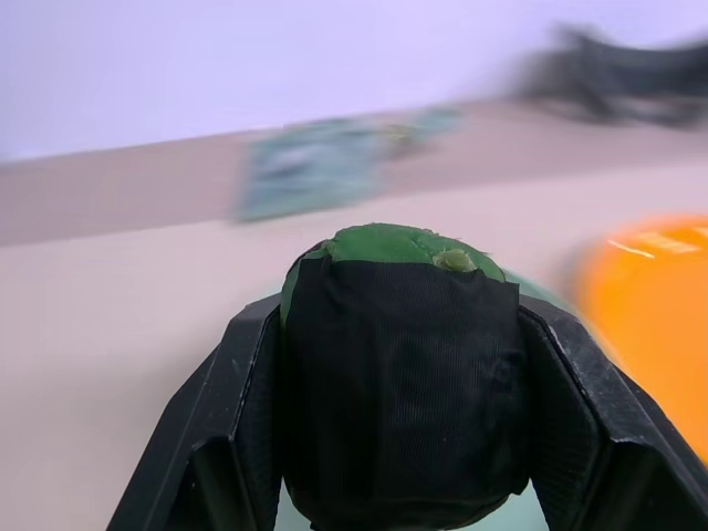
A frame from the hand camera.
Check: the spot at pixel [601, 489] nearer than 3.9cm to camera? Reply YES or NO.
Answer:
NO
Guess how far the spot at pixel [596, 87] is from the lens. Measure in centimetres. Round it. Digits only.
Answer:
42
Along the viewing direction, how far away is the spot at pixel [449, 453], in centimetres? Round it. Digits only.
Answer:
7
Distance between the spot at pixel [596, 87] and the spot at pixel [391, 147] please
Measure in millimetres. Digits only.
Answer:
208
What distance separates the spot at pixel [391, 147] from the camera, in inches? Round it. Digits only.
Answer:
17
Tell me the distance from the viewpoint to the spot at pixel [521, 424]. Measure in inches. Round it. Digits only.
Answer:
3
